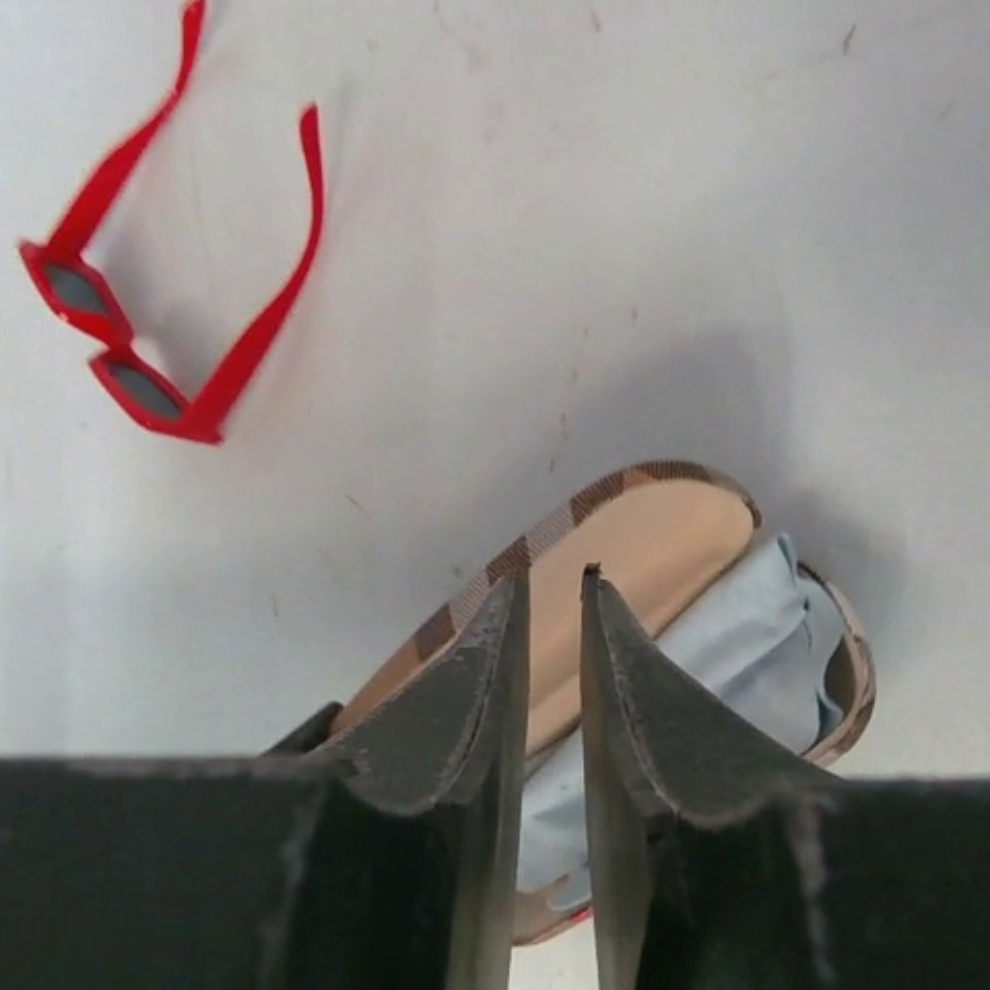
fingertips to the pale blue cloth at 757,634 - 4.6 inches
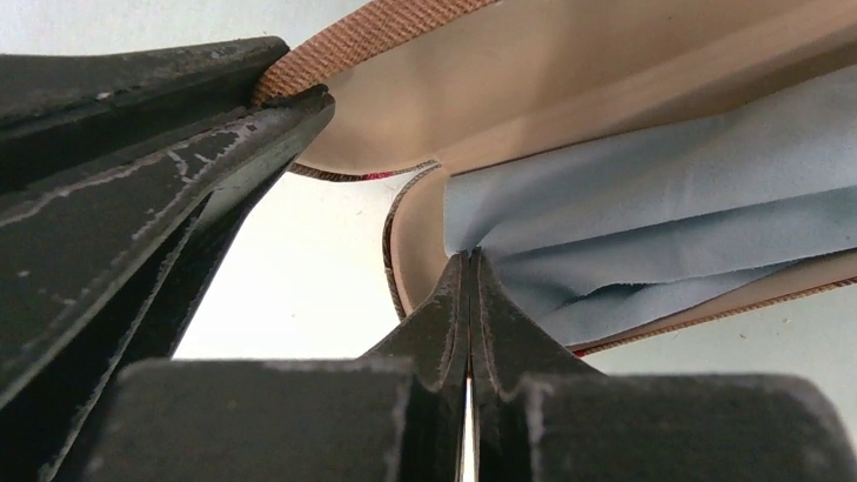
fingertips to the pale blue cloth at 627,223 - 1.9 inches
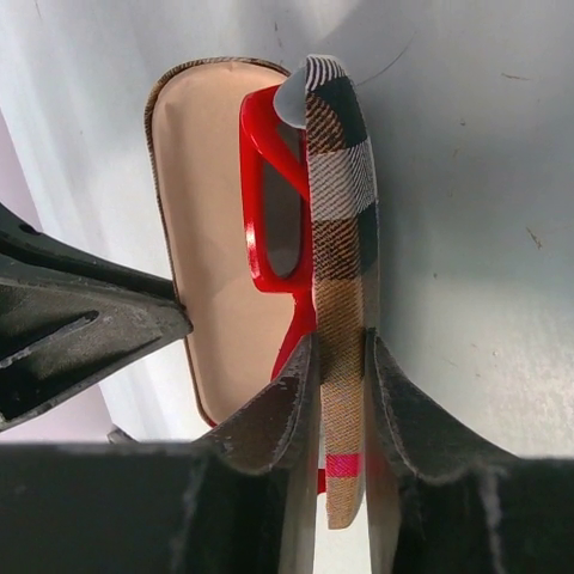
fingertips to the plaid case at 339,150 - 2.2 inches
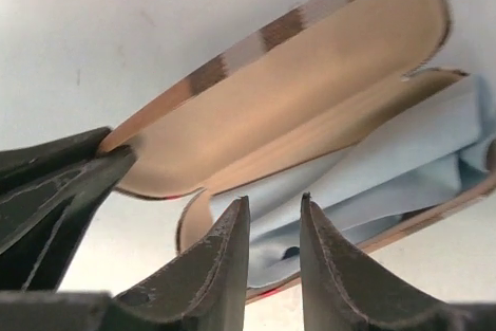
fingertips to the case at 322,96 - 2.8 inches
